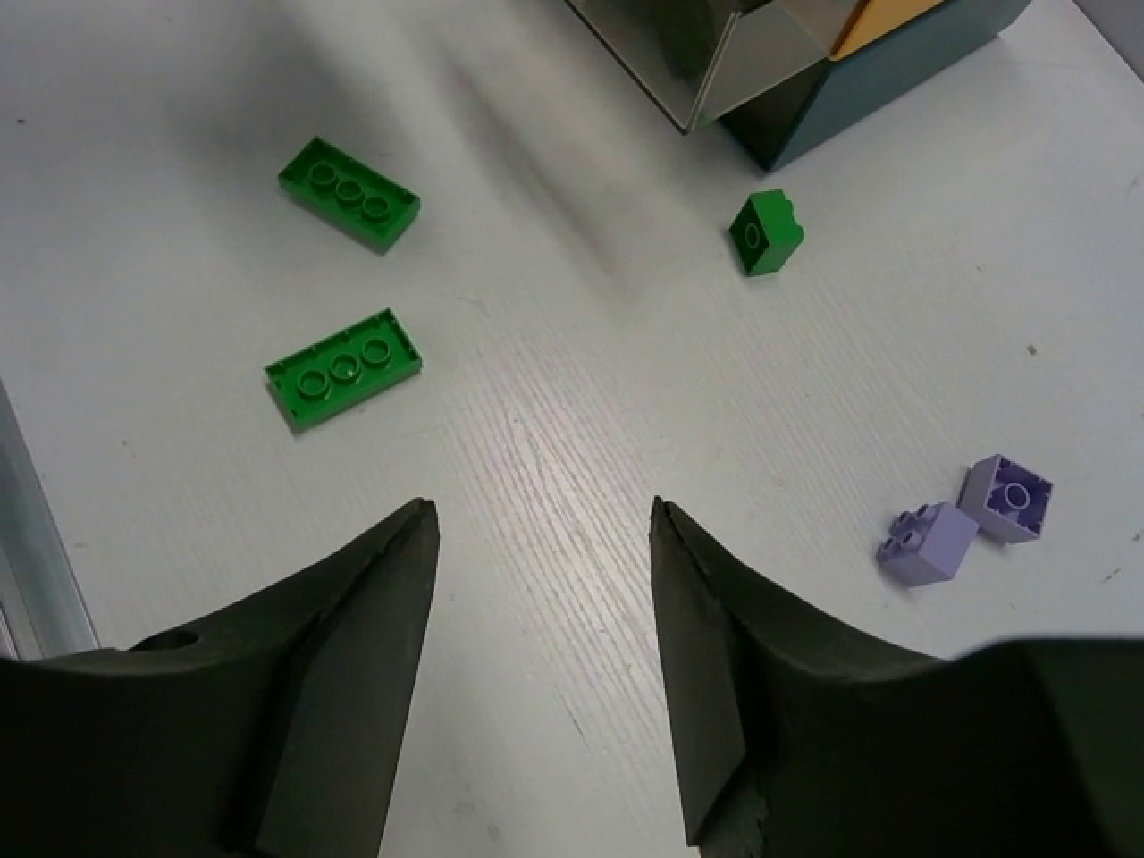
Tell me the distance from the viewpoint to the lavender lego at (1007,496). Measure in mm.
Answer:
349 millimetres
Actual length of the green lego at (370,356), please. Measure in mm.
Answer:
65 millimetres
Estimate the true distance between the lavender lego at (1007,496) and the green lego at (370,356). Measure in mm.
Answer:
321 millimetres
